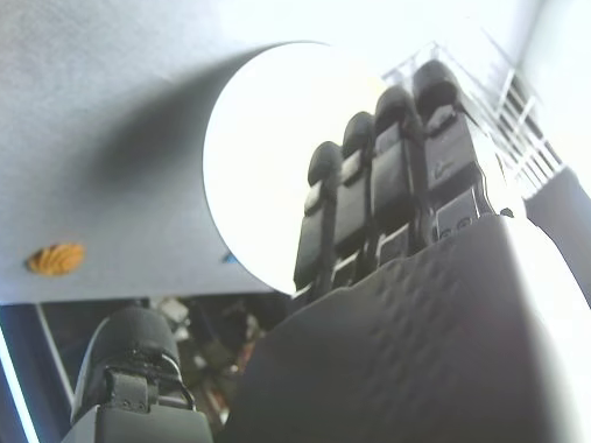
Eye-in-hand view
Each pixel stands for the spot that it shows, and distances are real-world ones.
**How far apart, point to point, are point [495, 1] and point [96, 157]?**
I'd say 37.4 centimetres.

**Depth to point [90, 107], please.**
I'd estimate 23.8 centimetres.

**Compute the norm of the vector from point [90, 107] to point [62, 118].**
I get 1.6 centimetres.

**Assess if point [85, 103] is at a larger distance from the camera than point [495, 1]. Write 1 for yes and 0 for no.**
0

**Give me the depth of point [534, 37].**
43.8 centimetres, roughly.

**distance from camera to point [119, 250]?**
I'd say 40.4 centimetres.

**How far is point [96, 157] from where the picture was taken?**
Estimated at 27.5 centimetres.

